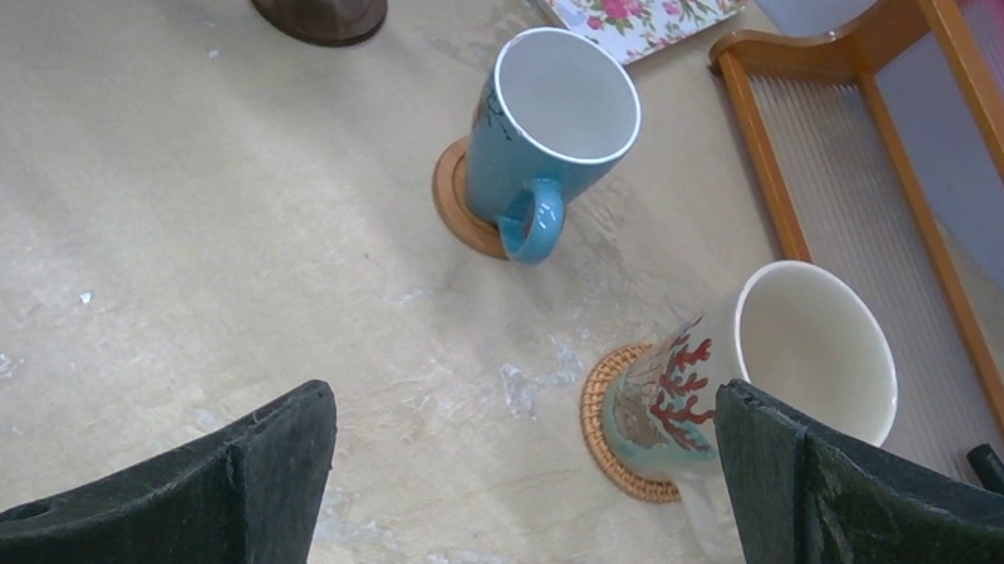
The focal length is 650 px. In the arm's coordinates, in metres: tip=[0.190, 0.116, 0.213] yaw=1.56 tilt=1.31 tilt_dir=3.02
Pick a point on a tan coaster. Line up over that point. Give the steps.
Tan coaster: at (453, 204)
Spot straight below the gripper: (383, 503)
Offset right in the picture: about 0.026 m
Offset up in the picture: about 0.180 m
Picture right, in the arm's axes = (cos(yaw), sin(yaw)) = (cos(1.56), sin(1.56)) = (0.011, 1.000)
Picture up, in the arm's axes = (-sin(yaw), cos(yaw)) = (-1.000, 0.011)
Move = offset right * picture right + offset up * picture up = 0.026 * (0.011, 1.000) + 0.180 * (-1.000, 0.011) = (-0.180, 0.028) m
New position = tip + move = (0.190, 0.116) + (-0.180, 0.028) = (0.010, 0.144) m
Distance to move = sqrt((-0.180)^2 + 0.028^2) = 0.182 m
Lined up before moving (within 0.02 m)? 0.182 >= 0.02, so no
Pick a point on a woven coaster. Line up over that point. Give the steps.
Woven coaster: at (593, 412)
Spot straight below the gripper: (383, 503)
Offset right in the picture: about 0.120 m
Offset up in the picture: about 0.058 m
Picture right, in the arm's axes = (cos(yaw), sin(yaw)) = (cos(1.56), sin(1.56)) = (0.011, 1.000)
Picture up, in the arm's axes = (-sin(yaw), cos(yaw)) = (-1.000, 0.011)
Move = offset right * picture right + offset up * picture up = 0.120 * (0.011, 1.000) + 0.058 * (-1.000, 0.011) = (-0.057, 0.121) m
New position = tip + move = (0.190, 0.116) + (-0.057, 0.121) = (0.133, 0.237) m
Distance to move = sqrt((-0.057)^2 + 0.121^2) = 0.134 m
Lined up before moving (within 0.02 m)? 0.134 >= 0.02, so no
